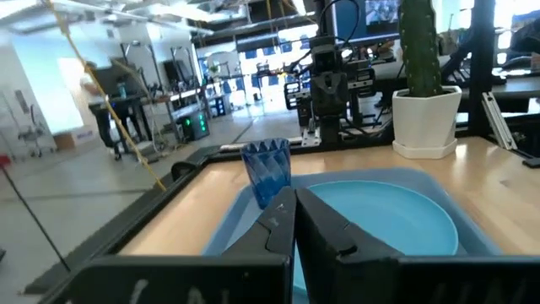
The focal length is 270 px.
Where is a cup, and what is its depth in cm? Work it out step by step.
Position in the image: (267, 171)
Endpoints: (250, 178), (289, 165)
Apparent span = √((289 − 250)² + (178 − 165)²) = 41 px
Physical span ≈ 7.5 cm
Depth = focal length × physical span / apparent span = 270 × 7.5 / 41 = 49.4 cm
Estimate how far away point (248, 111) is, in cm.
584.7
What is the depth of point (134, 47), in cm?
513.8
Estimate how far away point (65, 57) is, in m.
5.269
